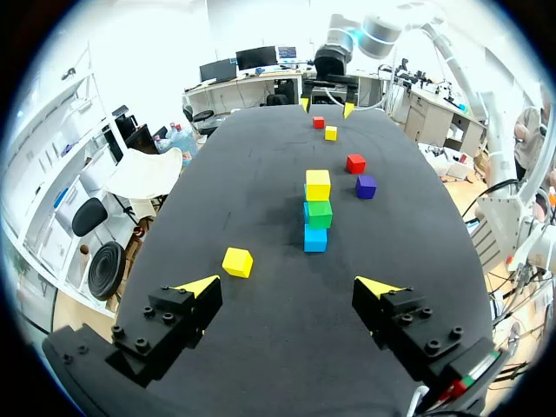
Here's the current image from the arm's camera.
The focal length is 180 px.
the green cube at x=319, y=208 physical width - 3.1 cm
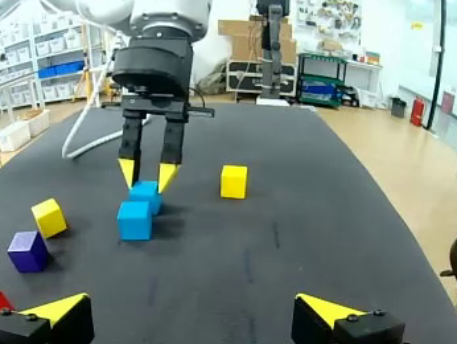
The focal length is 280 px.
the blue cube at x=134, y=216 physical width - 3.4 cm
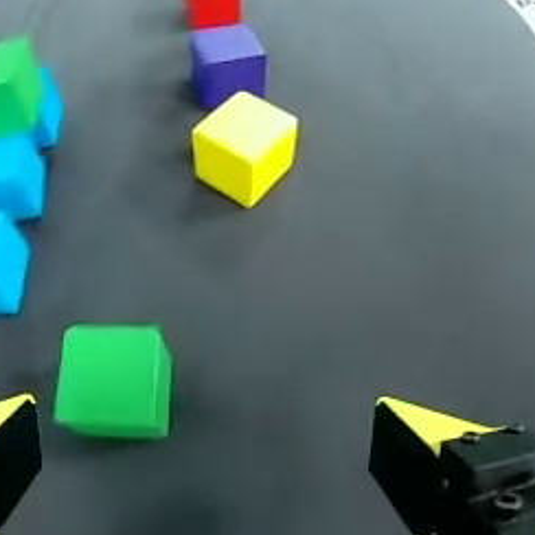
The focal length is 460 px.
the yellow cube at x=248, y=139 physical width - 4.4 cm
